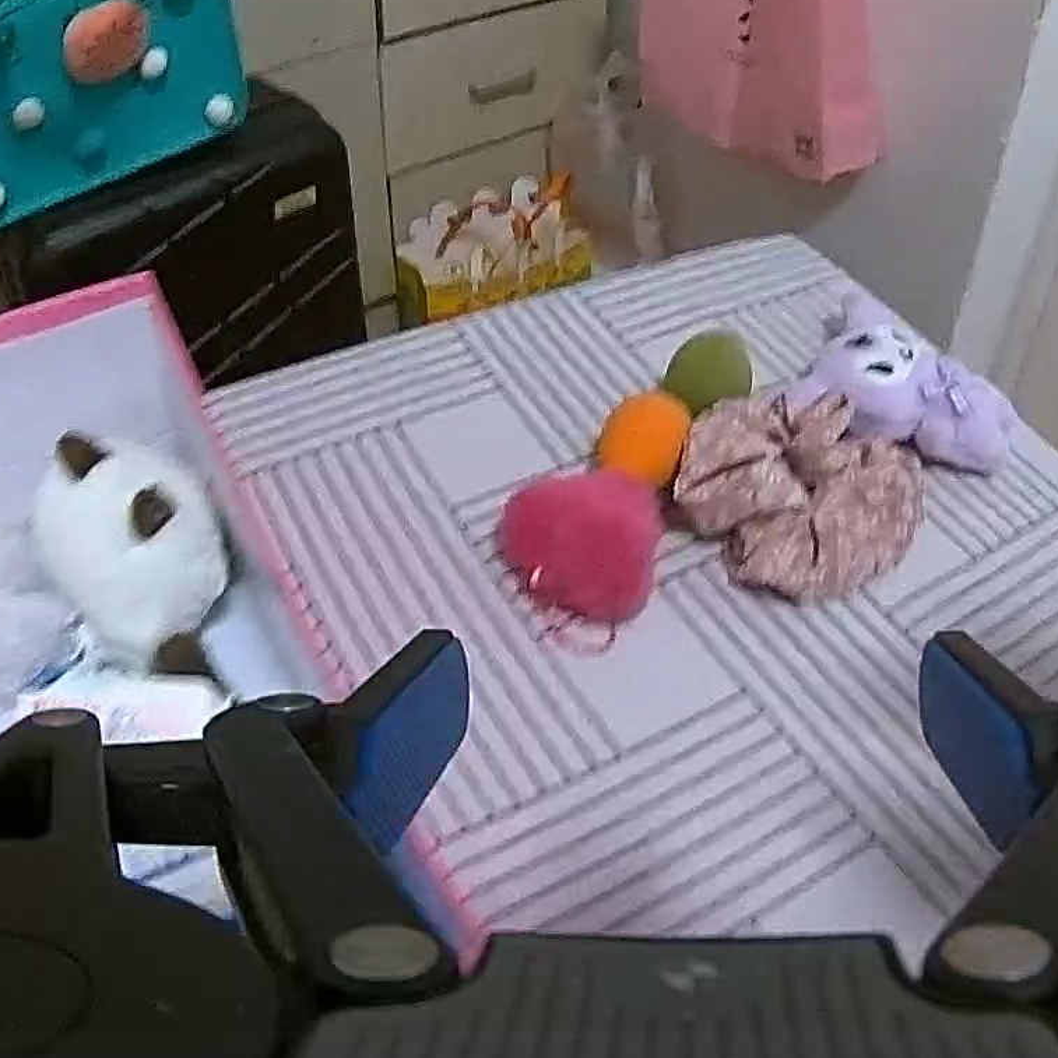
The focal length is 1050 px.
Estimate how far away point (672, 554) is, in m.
0.416
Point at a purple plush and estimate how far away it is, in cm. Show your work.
Location: (907, 393)
Edges: (823, 350), (1011, 426)
Span in pixels = sqrt((1011 - 823)^2 + (426 - 350)^2) = 203 px
True span: about 9.4 cm
Distance from the camera = focal length * true span / span in pixels = 1050 * 9.4 / 203 = 48.6 cm
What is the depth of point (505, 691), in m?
0.358
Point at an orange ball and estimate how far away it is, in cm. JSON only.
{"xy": [643, 436], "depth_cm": 41.9}
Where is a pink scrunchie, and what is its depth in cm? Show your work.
Location: (814, 506)
Edges: (793, 410), (802, 600)
Span in pixels = sqrt((802 - 793)^2 + (600 - 410)^2) = 190 px
True span: about 7.8 cm
Distance from the camera = focal length * true span / span in pixels = 1050 * 7.8 / 190 = 43.1 cm
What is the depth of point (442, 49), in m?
1.181
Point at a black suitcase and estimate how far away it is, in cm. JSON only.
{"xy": [239, 228], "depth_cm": 88.5}
